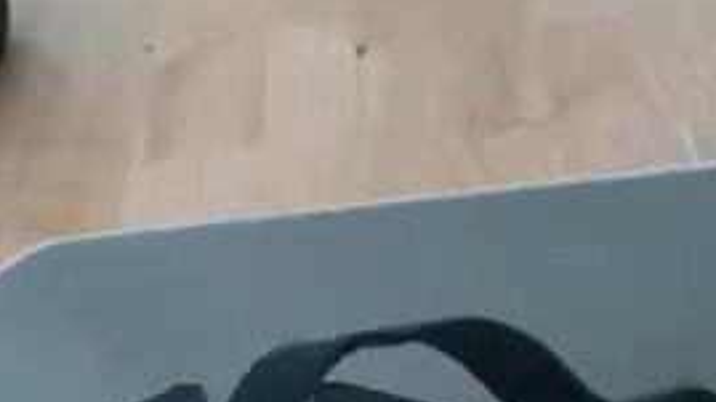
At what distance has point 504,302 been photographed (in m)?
0.18

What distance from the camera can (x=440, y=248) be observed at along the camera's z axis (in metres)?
0.17

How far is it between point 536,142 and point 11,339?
0.556 ft

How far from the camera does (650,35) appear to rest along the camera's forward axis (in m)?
0.30

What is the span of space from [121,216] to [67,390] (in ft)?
0.37

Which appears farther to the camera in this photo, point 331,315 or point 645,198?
point 331,315

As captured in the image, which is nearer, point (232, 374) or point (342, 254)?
point (342, 254)

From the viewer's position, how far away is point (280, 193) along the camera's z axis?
278 millimetres

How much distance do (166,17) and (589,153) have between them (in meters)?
0.18

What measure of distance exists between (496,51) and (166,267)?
6.59 inches

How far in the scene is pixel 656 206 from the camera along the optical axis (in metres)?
0.16

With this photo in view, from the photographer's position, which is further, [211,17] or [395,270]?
[211,17]

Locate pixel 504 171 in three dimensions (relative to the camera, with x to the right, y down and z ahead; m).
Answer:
(0.041, -0.008, 0.269)

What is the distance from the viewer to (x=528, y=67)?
0.971 feet

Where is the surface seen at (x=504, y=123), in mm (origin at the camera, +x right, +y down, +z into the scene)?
(43, -23, 282)

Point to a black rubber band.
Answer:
(483, 368)

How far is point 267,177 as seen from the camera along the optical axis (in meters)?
0.28

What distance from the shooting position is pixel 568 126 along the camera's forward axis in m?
0.28
